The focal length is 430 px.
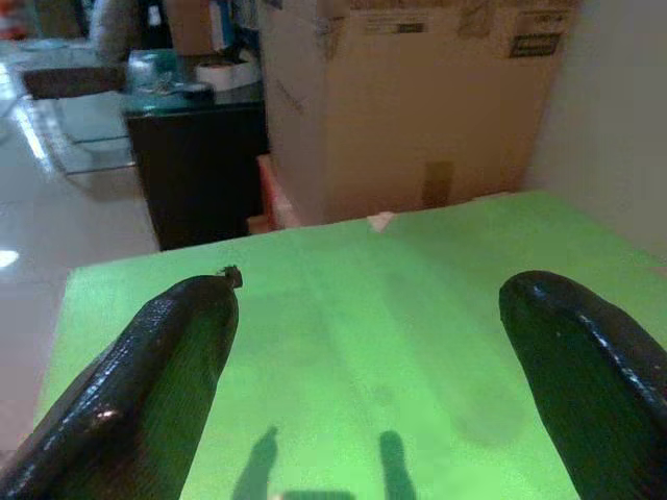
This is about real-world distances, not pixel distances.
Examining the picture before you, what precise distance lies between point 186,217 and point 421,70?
1.984 feet

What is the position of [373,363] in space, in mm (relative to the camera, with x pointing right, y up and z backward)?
(31, -90, -340)

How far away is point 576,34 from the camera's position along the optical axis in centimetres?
53.8

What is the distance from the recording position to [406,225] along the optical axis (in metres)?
0.52

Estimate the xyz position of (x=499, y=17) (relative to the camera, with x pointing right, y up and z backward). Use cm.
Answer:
(19.4, 27.5, -49.5)

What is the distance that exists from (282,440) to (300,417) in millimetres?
21

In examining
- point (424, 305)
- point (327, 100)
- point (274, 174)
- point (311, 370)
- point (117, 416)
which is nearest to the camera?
point (117, 416)

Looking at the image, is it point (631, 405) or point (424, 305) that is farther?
point (424, 305)

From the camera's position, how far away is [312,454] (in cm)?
27.2

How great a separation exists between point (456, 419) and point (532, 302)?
0.24 meters

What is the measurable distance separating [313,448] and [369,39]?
40.6 centimetres

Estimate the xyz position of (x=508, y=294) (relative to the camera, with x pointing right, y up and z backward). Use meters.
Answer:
(0.040, -0.010, -0.099)

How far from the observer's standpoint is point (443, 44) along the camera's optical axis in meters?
0.49

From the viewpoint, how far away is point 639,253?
1.660 feet

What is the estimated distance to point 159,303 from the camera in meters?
0.08

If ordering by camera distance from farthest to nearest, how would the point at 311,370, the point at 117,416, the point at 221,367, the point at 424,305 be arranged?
the point at 424,305 > the point at 311,370 > the point at 221,367 > the point at 117,416

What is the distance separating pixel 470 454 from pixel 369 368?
0.309 feet

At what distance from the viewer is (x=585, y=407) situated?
0.07 m

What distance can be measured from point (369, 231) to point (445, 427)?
0.848ft

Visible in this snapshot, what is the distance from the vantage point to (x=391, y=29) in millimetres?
460

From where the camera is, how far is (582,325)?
0.239ft

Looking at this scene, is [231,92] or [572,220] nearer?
[572,220]

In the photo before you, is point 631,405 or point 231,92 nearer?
point 631,405
